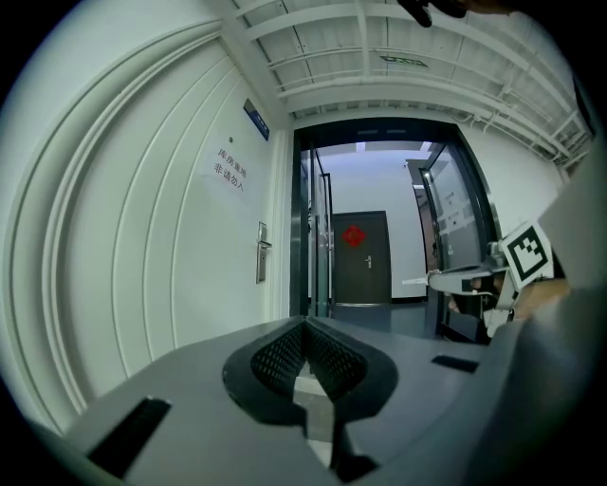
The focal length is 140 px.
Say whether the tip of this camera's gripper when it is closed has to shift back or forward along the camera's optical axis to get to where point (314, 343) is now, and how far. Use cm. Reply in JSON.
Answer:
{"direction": "back", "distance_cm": 2.6}

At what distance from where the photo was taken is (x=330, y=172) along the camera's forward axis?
4052 mm

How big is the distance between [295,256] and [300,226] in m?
0.25

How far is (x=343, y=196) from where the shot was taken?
3816 millimetres

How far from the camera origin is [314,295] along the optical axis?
1066mm

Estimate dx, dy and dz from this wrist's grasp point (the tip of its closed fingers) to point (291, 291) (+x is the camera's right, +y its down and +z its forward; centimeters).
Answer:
(-8.2, 31.8, 94.3)

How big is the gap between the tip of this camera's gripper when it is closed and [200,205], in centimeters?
51.2

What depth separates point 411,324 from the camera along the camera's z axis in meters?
2.02

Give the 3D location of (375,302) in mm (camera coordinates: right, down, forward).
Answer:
(1808, 1457, 3144)

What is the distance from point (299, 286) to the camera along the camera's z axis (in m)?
1.05

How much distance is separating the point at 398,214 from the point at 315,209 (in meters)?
3.27

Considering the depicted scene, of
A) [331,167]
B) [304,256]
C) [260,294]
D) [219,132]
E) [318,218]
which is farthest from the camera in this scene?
[331,167]

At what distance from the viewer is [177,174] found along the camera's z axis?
0.34 meters

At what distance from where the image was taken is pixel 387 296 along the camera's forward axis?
121.58 inches

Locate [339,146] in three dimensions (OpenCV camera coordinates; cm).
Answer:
(115.9, -297.8, 385.3)

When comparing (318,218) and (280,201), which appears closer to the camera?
(280,201)

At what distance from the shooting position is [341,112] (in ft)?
4.24

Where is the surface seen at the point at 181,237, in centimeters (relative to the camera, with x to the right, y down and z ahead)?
(-36.4, -1.6, 36.1)

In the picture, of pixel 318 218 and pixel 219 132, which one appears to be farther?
pixel 318 218

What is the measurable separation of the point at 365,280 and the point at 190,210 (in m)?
3.66

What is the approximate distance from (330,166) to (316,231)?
3753 millimetres

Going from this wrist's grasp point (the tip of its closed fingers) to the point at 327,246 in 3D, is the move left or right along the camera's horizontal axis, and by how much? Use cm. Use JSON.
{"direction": "right", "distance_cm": 32.3}

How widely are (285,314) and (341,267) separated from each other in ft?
9.28

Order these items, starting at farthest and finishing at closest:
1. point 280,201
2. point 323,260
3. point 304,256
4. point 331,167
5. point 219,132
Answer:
1. point 331,167
2. point 323,260
3. point 304,256
4. point 280,201
5. point 219,132

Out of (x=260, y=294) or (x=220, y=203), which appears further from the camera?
(x=260, y=294)

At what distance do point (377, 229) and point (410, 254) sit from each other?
1.07m

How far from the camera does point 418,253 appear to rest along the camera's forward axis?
3.06 meters
